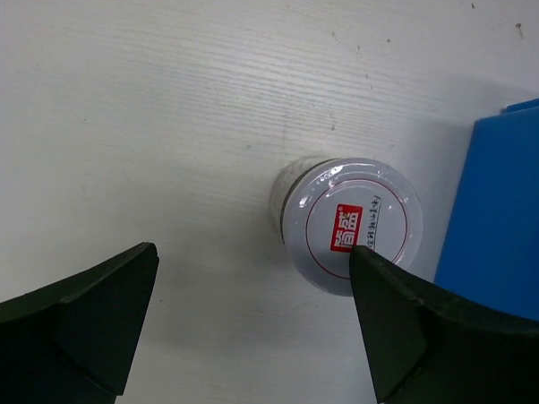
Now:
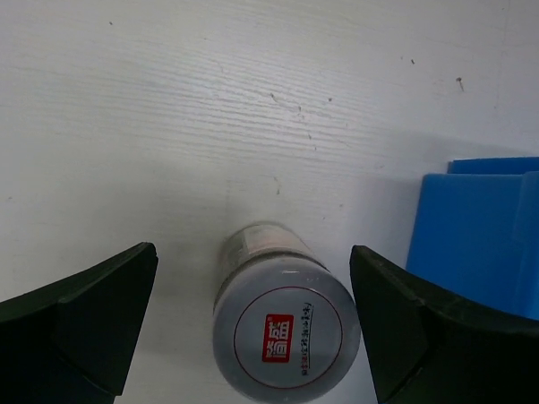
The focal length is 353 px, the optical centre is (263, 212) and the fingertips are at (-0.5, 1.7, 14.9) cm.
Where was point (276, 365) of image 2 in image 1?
[343, 254]
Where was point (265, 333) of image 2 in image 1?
[335, 223]
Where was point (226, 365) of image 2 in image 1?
[300, 262]
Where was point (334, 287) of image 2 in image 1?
[402, 182]
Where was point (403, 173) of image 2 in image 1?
[456, 117]
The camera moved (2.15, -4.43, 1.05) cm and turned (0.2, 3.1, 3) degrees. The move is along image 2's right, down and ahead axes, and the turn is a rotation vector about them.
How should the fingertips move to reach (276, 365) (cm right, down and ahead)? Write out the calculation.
In image 1: (343, 254)
Lens distortion: small
Corrected for the turn = (343, 254) rotated by (-0.2, -3.1, -3) degrees = (325, 251)
Disparity in y = 251 - 365 = -114 px
Pixels from centre = 251 - 212 = 39 px
Depth = (focal length * move down - pixels from centre * move ahead) / disparity = (353 * (-4.43) - 39 * 1.05) / (-114) = (-1563.79 - 40.95) / (-114) = -1604.74 / (-114) = 14.1 cm
Right of the camera = (x - centre x) * depth / focal length = (276 - 263) * 14.1 / 353 = 0.5 cm
Down from the camera = (y - centre y) * depth / focal length = (365 - 212) * 14.1 / 353 = 6.1 cm
From the fingertips = (right, down, depth) - fingertips = (0.5, 6.1, 14.1) - (-0.5, 1.7, 14.9) = (1.0, 4.4, -0.8) cm
Between the fingers? no
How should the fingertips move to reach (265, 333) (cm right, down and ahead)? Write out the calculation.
In image 1: (335, 223)
Lens distortion: small
Corrected for the turn = (335, 223) rotated by (-0.2, -3.1, -3) degrees = (316, 221)
Disparity in y = 221 - 333 = -112 px
Pixels from centre = 221 - 212 = 9 px
Depth = (focal length * move down - pixels from centre * move ahead) / disparity = (353 * (-4.43) - 9 * 1.05) / (-112) = (-1563.79 - 9.45) / (-112) = -1573.24 / (-112) = 14.0 cm
Right of the camera = (x - centre x) * depth / focal length = (265 - 263) * 14.0 / 353 = 0.1 cm
Down from the camera = (y - centre y) * depth / focal length = (333 - 212) * 14.0 / 353 = 4.8 cm
From the fingertips = (right, down, depth) - fingertips = (0.1, 4.8, 14.0) - (-0.5, 1.7, 14.9) = (0.6, 3.1, -0.9) cm
Between the fingers? maybe
